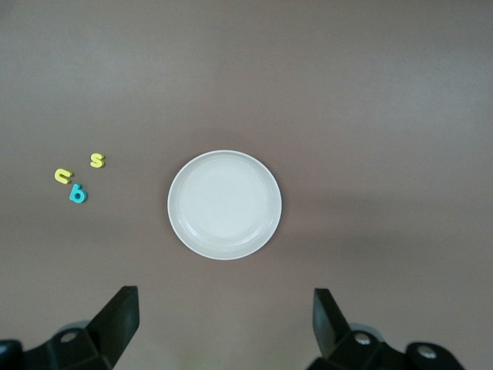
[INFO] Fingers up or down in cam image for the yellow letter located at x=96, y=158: Up.
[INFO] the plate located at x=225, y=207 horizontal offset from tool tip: Left: 28 mm.
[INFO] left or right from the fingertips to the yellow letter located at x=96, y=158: Left.
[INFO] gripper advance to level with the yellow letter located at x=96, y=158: 363 mm.
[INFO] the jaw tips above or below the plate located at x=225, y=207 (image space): Below.
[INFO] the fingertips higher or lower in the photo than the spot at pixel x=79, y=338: Higher.
